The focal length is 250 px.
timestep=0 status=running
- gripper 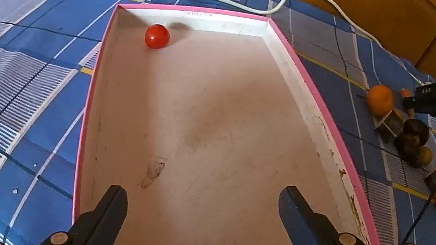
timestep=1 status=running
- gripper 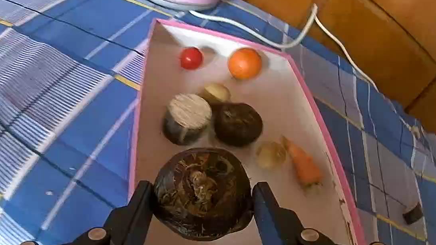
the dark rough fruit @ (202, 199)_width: 0.043 metres
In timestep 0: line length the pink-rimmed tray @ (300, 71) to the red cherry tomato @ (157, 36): 0.146 metres
